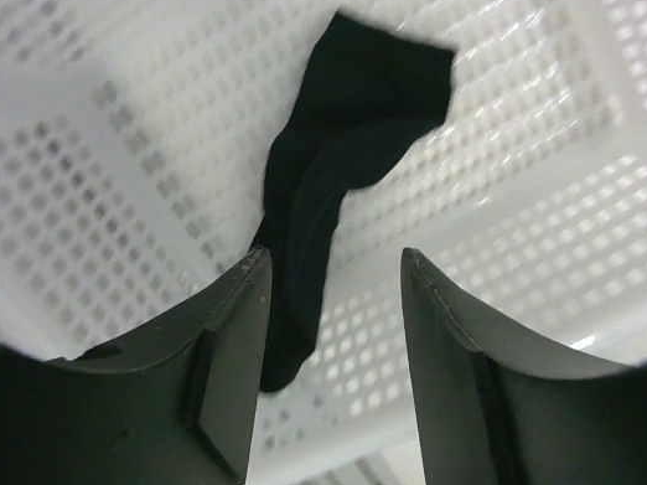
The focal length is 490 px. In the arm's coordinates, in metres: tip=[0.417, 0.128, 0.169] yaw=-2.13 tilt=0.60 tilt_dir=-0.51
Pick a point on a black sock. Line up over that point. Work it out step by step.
Black sock: at (376, 91)
Spot straight below the gripper: (345, 179)
Gap right in the image ≈ 0.017 m
Gap up in the image ≈ 0.045 m
Image right, in the arm's axes = (cos(yaw), sin(yaw)) = (cos(-2.13), sin(-2.13)) = (-0.531, -0.848)
Image up, in the arm's axes = (-sin(yaw), cos(yaw)) = (0.848, -0.531)
Move = gap right * image right + gap up * image up = 0.017 * (-0.531, -0.848) + 0.045 * (0.848, -0.531) = (0.029, -0.038) m
New position = tip + move = (0.417, 0.128) + (0.029, -0.038) = (0.446, 0.090) m
Distance to move = sqrt(0.029^2 + (-0.038)^2) = 0.048 m
Lined up before moving (within 0.02 m)? 0.048 >= 0.02, so no
